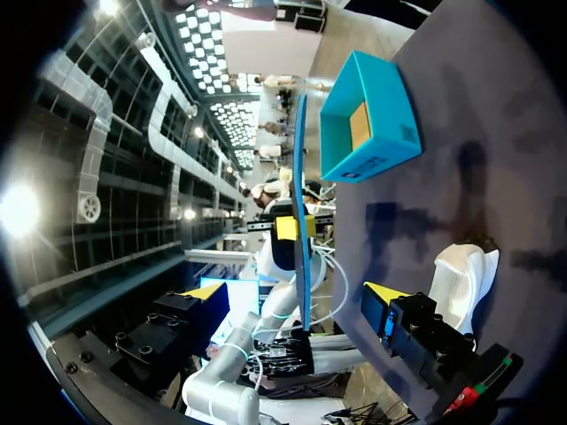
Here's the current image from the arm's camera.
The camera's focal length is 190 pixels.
Query: depth from camera for the point at [383, 197]
Result: 20.1 inches
Query: How far from the camera would you say the insole near [301, 222] is?
Result: 7.3 inches
Query: If you measured straight from the insole near [301, 222] to the point at [449, 259] with a ruler, what would you get?
Result: 7.8 inches
